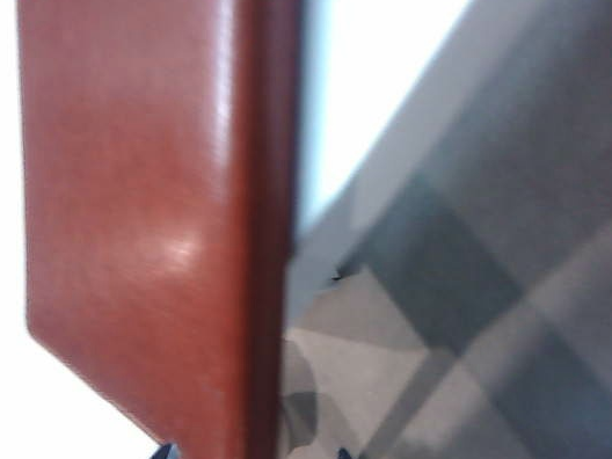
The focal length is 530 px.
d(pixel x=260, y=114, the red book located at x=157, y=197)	1.6 in
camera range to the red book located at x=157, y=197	5.6 in
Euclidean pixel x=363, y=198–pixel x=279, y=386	2.1 in
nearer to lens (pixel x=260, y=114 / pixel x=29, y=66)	Pixel x=260, y=114
